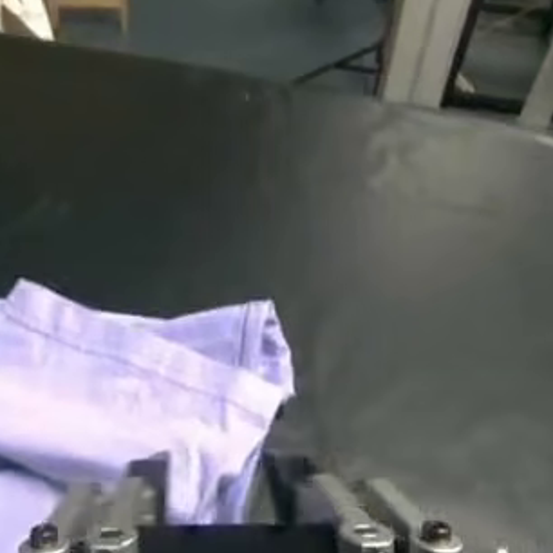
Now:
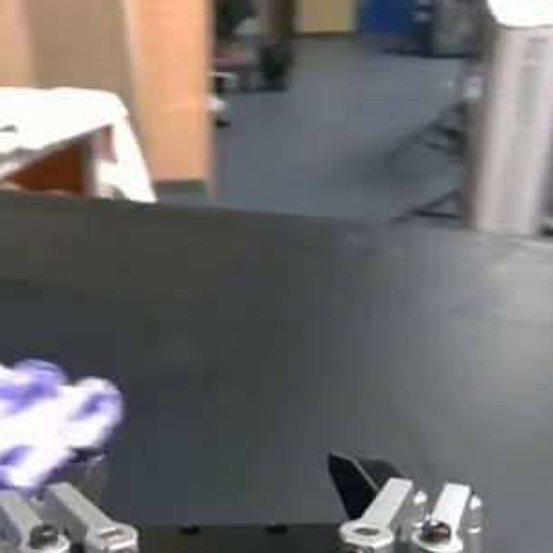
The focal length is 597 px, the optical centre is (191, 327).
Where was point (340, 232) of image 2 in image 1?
[234, 88]
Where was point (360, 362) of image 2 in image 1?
[233, 230]
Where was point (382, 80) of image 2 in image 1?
out of view
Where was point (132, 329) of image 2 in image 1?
[4, 185]
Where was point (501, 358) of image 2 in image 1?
[366, 232]
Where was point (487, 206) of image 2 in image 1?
[399, 66]
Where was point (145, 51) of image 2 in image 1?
out of view
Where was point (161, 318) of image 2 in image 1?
[36, 175]
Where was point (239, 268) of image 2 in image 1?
[124, 122]
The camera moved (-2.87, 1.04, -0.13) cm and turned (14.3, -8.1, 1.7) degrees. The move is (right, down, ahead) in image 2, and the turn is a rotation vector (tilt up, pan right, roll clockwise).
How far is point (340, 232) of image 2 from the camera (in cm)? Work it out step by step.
Same point in image 1: (234, 88)
Lens distortion: small
Corrected for the turn = (234, 88) rotated by (-14.3, 8.1, -1.7) degrees = (310, 243)
Parallax in x = 310 - 340 = -30 px
Pixels from centre = 310 - 191 = 119 px
Depth = (focal length * move right - pixels from centre * move ahead) / parallax = (597 * (-2.87) - 119 * (-0.13)) / (-30) = (-1713.39 - (-15.47)) / (-30) = -1697.92 / (-30) = 56.6 cm
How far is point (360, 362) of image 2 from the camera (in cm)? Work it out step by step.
Same point in image 1: (233, 230)
Lens distortion: small
Corrected for the turn = (233, 230) rotated by (-14.3, 8.1, -1.7) degrees = (318, 377)
Parallax in x = 318 - 360 = -42 px
Pixels from centre = 318 - 191 = 127 px
Depth = (focal length * move right - pixels from centre * move ahead) / parallax = (597 * (-2.87) - 127 * (-0.13)) / (-42) = (-1713.39 - (-16.51)) / (-42) = -1696.88 / (-42) = 40.4 cm
